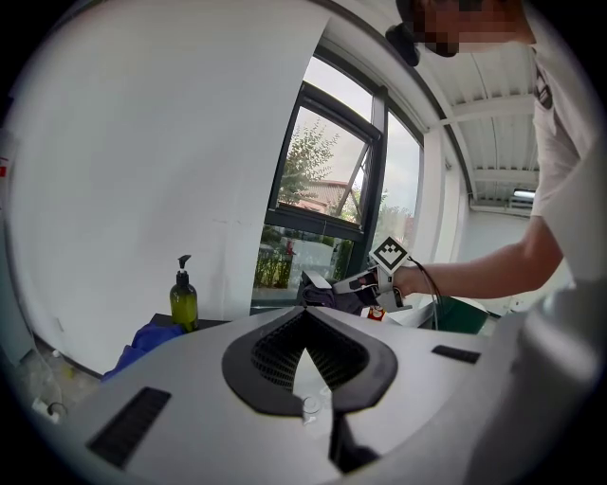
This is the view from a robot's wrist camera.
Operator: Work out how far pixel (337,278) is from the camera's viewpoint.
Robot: 112.2 cm.
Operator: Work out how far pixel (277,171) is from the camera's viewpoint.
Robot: 68.4 cm.
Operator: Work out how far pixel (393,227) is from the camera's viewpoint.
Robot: 135.1 cm.
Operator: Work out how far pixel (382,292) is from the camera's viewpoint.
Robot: 26.1 cm.
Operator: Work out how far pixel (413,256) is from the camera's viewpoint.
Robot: 131.3 cm.
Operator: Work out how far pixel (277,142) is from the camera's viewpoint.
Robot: 41.7 cm.
